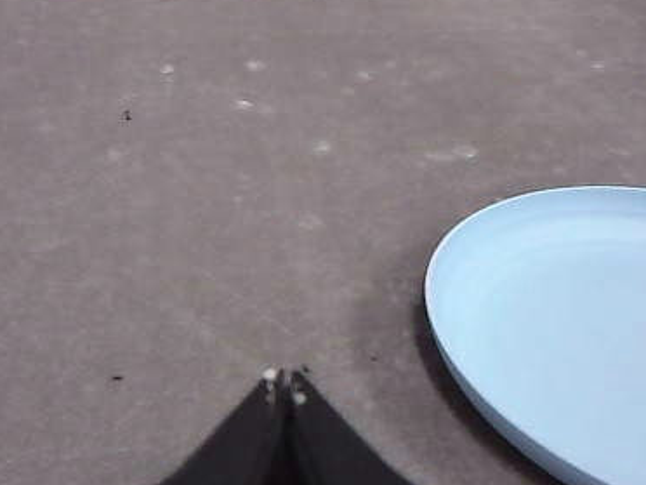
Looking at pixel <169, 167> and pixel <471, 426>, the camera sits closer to pixel <471, 426>.
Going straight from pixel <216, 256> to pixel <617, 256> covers 19.0 cm.
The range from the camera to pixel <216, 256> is 37.5 cm.
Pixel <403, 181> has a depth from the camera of 44.9 cm.
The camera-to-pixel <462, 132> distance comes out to 50.7 cm.
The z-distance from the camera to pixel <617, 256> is 38.0 cm.
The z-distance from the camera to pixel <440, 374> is 31.5 cm.
